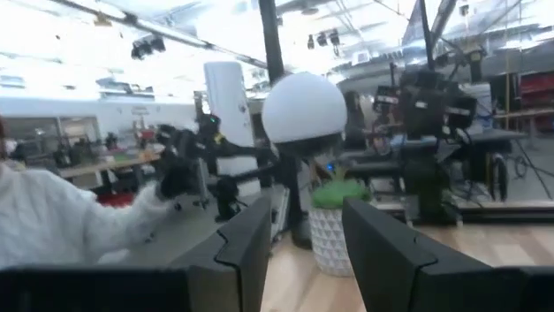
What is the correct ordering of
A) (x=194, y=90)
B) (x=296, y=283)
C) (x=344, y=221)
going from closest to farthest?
(x=344, y=221), (x=296, y=283), (x=194, y=90)

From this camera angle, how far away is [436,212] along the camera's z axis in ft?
2.21

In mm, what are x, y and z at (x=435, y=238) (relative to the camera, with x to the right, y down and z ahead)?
(344, 179, 615)

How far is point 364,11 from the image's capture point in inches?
170.71

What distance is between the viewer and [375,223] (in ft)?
0.27

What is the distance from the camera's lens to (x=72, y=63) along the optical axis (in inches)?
175.48

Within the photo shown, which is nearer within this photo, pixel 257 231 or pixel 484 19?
pixel 257 231

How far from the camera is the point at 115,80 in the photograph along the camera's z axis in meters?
4.76

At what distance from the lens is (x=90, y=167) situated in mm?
2771

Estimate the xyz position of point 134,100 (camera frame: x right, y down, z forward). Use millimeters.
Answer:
(-2431, -952, 4919)

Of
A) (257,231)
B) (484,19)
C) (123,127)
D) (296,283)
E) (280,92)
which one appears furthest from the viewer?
(123,127)

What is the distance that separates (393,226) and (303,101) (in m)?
0.55

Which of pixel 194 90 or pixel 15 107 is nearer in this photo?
pixel 15 107

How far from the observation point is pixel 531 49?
378.5cm

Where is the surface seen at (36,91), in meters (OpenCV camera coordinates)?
(-3.494, -0.938, 4.180)

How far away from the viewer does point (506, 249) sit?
20.71 inches

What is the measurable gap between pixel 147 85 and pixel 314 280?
17.241ft

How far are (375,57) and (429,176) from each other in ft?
15.10

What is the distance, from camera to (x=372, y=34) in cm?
466.6

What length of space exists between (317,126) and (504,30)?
4.64 meters

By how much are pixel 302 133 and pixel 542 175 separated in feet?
13.68

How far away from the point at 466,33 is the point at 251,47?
3117 millimetres

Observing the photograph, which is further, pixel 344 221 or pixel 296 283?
pixel 296 283
